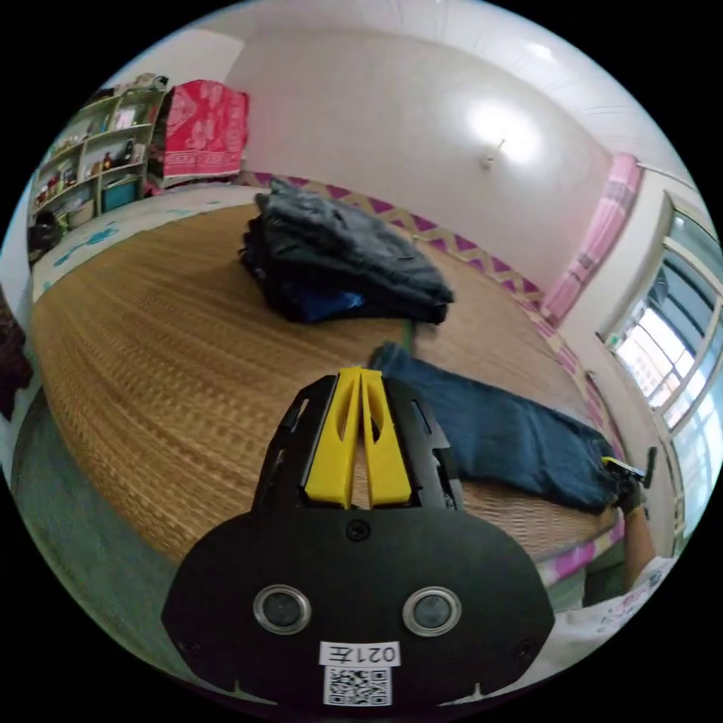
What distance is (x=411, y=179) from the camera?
4.357 feet

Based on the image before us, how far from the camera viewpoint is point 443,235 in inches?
62.71

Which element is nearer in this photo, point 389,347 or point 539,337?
point 389,347

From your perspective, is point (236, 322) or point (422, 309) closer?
point (236, 322)

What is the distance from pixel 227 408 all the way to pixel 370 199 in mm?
2024

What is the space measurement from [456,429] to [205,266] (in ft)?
1.858

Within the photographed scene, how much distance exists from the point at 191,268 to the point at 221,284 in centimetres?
11.4

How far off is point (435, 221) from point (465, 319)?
1491 mm

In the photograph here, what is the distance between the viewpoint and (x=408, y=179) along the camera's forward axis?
52.51 inches

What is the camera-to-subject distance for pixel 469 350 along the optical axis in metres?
0.472

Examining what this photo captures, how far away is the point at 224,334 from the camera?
0.252m

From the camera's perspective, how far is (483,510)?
0.212m

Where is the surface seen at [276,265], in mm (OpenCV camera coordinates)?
(-119, -137, 248)

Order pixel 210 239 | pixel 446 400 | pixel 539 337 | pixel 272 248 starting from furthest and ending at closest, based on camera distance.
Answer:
pixel 539 337 > pixel 210 239 > pixel 446 400 > pixel 272 248

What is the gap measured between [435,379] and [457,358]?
12.4 cm

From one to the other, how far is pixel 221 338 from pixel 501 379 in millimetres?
555

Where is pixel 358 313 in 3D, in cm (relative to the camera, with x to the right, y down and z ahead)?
(-1.3, -9.7, 36.7)

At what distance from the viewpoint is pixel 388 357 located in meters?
0.314

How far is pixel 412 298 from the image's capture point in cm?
37.4

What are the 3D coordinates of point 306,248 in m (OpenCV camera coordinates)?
(-0.077, -0.156, 0.245)

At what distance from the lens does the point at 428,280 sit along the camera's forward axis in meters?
0.366

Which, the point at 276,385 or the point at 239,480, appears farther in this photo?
the point at 276,385

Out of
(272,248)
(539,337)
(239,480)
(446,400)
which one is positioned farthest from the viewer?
(539,337)
